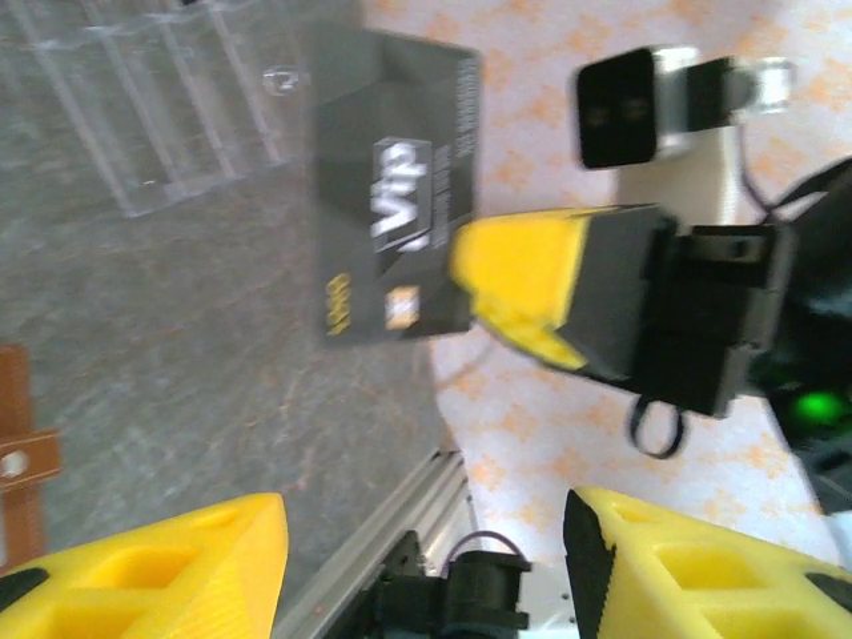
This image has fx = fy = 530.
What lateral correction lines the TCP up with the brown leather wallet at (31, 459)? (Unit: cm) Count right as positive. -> -17.0
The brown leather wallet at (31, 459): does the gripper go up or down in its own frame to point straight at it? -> down
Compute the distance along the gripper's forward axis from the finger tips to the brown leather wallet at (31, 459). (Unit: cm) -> 10.3
